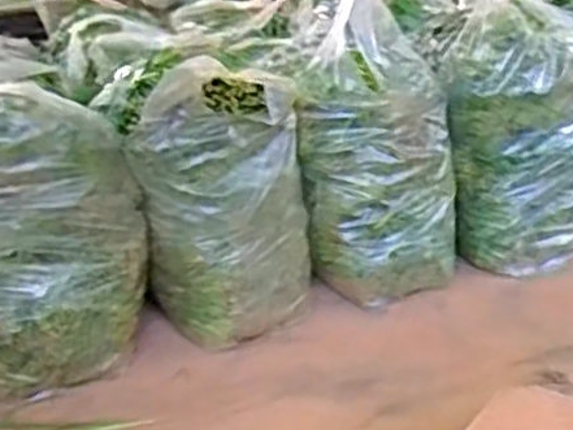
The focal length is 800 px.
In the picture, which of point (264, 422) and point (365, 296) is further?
point (365, 296)

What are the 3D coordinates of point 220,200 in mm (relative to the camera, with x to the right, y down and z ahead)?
(-112, -24, 1397)

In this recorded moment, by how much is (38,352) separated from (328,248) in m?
0.556

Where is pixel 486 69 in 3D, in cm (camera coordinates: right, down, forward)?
(38.5, -28.0, 151.9)

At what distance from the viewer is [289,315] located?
1533mm

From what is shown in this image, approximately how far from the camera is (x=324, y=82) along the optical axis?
1.449m

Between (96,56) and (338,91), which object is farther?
(96,56)

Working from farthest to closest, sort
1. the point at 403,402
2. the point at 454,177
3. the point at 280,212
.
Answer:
the point at 454,177 → the point at 280,212 → the point at 403,402

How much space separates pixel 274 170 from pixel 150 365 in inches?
16.71

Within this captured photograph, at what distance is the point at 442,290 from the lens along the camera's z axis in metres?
1.617

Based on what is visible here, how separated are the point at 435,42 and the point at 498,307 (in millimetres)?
557

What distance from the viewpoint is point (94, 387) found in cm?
141.2

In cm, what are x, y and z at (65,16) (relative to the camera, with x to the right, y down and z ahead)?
(-53.7, -48.6, 206.0)

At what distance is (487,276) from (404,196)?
0.296 metres

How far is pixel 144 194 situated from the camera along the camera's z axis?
1431mm

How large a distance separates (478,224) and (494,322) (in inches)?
9.05

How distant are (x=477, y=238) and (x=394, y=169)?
259 mm

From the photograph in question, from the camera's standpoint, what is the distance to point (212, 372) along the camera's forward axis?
1442 mm

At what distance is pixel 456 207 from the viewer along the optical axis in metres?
1.626

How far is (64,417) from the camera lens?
54.21 inches

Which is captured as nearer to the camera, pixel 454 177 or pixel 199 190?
pixel 199 190

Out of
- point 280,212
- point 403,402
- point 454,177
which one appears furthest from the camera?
point 454,177

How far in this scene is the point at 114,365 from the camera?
1440 millimetres
